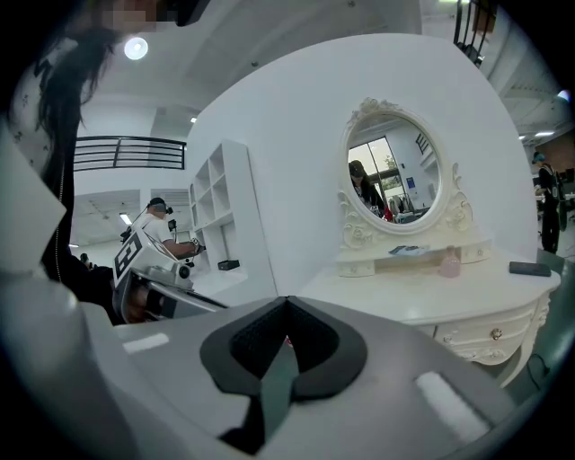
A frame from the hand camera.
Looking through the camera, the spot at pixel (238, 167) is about 103.0 centimetres away.
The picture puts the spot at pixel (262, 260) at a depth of 106.8 centimetres.
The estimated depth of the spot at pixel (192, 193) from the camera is 147.5 centimetres.
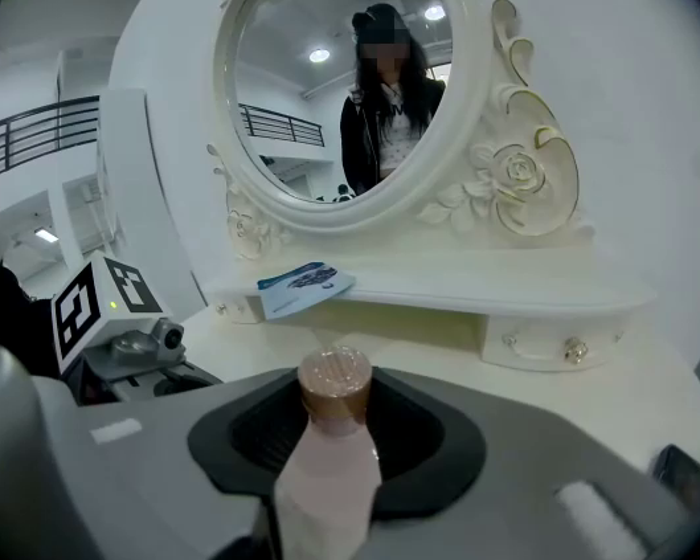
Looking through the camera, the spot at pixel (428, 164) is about 21.6 centimetres away.
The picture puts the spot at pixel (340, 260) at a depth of 34.2 centimetres.
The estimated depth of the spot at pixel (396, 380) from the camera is 8.8 centimetres.
